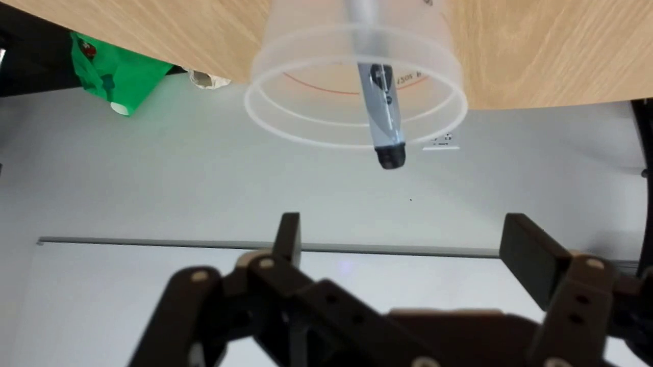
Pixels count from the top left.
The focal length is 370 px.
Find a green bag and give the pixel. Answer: [118, 72]
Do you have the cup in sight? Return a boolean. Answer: True
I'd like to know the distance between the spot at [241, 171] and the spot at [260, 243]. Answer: ~0.30 meters
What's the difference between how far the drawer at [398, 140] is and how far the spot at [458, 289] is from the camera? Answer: Not found
